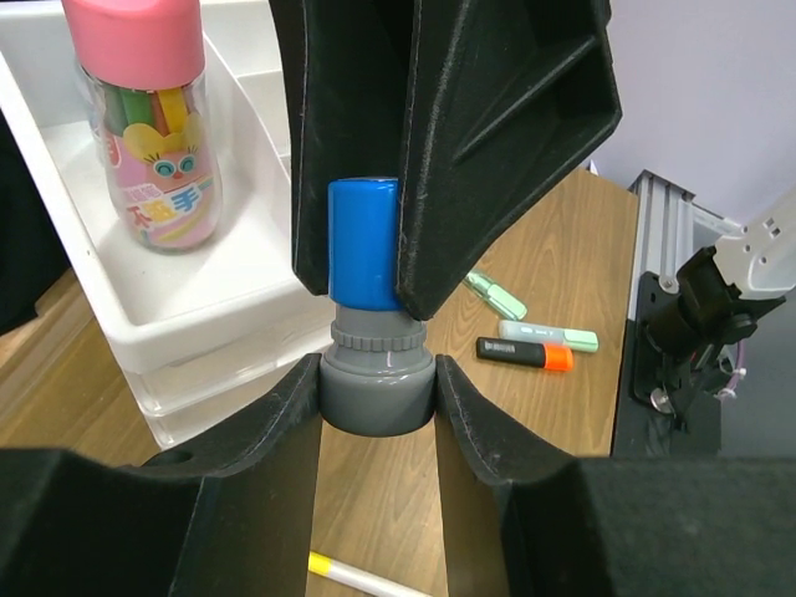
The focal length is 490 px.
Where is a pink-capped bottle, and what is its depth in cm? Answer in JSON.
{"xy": [139, 49], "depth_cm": 15.9}
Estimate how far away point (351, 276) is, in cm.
11.8
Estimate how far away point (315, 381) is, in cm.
12.4
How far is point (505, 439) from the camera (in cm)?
8.3
